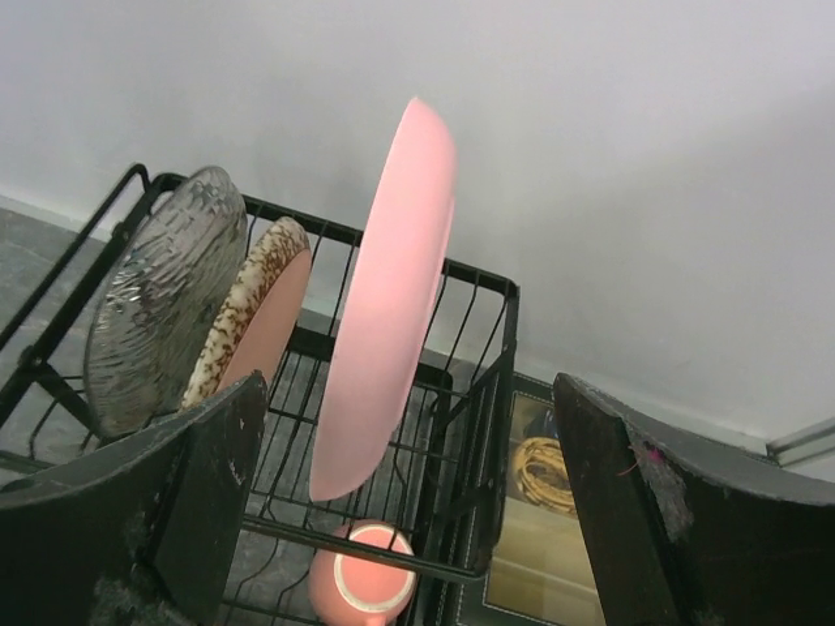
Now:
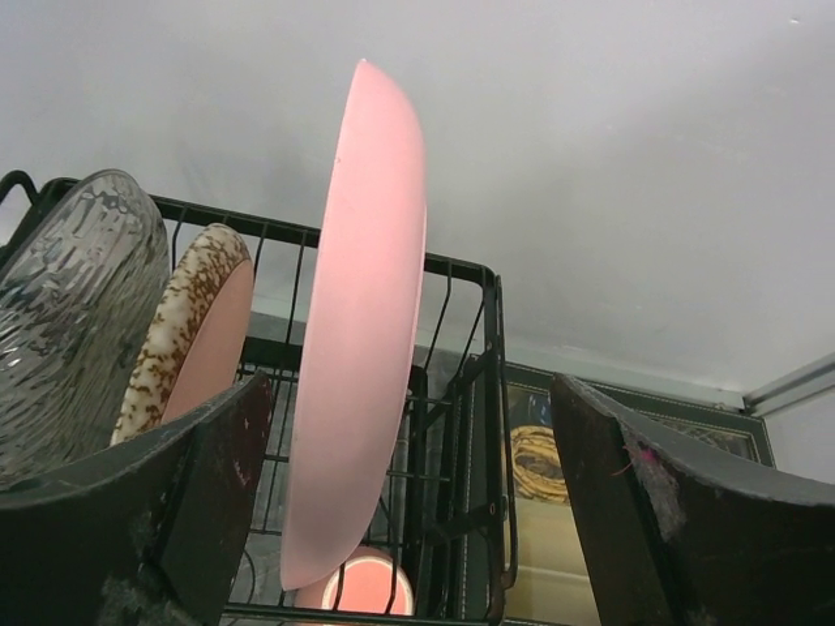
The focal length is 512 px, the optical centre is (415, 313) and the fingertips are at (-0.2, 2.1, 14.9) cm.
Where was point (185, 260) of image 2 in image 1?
[262, 240]
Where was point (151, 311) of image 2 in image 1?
[232, 278]
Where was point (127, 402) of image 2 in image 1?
[210, 338]
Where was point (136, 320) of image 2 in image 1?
[218, 285]
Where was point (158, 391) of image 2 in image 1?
[232, 335]
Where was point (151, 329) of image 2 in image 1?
[233, 288]
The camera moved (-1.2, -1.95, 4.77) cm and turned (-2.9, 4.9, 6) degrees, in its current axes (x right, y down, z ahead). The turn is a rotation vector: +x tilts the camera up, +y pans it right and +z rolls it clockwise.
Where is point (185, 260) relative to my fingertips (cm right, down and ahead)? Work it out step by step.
In image 1: (262, 240)
Lens distortion: small
Without the rotation = (262, 240) rotated by (2.9, -4.9, -6) degrees = (203, 230)
Parallax in y = 230 - 260 = -30 px
Pixels from centre = 230 - 313 = -83 px
Depth = (focal length * move down - pixels from centre * move ahead) / parallax = (512 * (-1.95) - (-83) * 4.77) / (-30) = (-998.4 - (-395.91)) / (-30) = -602.49 / (-30) = 20.1 cm
Right of the camera = (x - centre x) * depth / focal length = (185 - 415) * 20.1 / 512 = -9.0 cm
Down from the camera = (y - centre y) * depth / focal length = (260 - 313) * 20.1 / 512 = -2.1 cm
Offset = (right, down, depth) - fingertips = (-9.0, -2.1, 20.1) - (-0.2, 2.1, 14.9) = (-8.8, -4.2, 5.2) cm
Between the fingers? no
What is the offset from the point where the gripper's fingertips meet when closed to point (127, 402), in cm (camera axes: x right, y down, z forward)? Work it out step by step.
In image 1: (210, 338)
Lens distortion: small
Without the rotation = (210, 338) rotated by (2.9, -4.9, -6) degrees = (160, 337)
Parallax in y = 337 - 402 = -65 px
Pixels from centre = 337 - 313 = 24 px
Depth = (focal length * move down - pixels from centre * move ahead) / parallax = (512 * (-1.95) - 24 * 4.77) / (-65) = (-998.4 - 114.48) / (-65) = -1112.88 / (-65) = 17.1 cm
Right of the camera = (x - centre x) * depth / focal length = (127 - 415) * 17.1 / 512 = -9.6 cm
Down from the camera = (y - centre y) * depth / focal length = (402 - 313) * 17.1 / 512 = 3.0 cm
Offset = (right, down, depth) - fingertips = (-9.6, 3.0, 17.1) - (-0.2, 2.1, 14.9) = (-9.4, 0.9, 2.2) cm
Between the fingers? no
